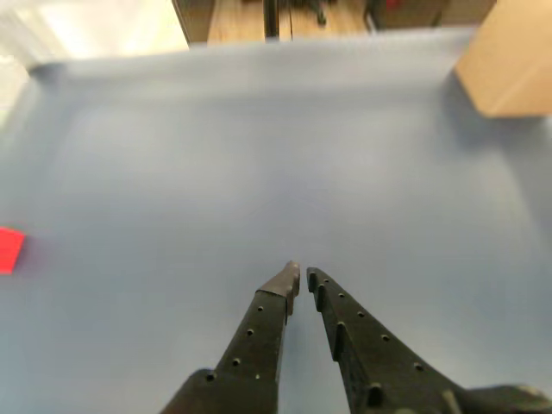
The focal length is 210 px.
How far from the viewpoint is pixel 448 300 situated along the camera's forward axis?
0.530 feet

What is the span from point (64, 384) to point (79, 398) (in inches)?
0.70

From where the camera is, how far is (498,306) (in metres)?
0.158

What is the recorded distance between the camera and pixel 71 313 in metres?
0.178

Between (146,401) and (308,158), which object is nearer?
(146,401)

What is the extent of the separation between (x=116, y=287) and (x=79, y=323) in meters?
0.038

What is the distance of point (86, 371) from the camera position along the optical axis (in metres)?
0.161

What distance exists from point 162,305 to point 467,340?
233 millimetres

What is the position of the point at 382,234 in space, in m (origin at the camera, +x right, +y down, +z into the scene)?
(0.097, 0.024, 0.184)

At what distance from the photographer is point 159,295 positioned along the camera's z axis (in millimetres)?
178

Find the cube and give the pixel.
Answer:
(9,250)

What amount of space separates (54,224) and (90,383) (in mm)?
151

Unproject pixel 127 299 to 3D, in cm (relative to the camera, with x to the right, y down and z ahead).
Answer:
(-12.0, 7.8, 17.9)

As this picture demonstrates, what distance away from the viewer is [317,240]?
18.6cm

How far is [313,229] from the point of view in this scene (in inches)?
7.46

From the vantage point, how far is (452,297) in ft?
0.532
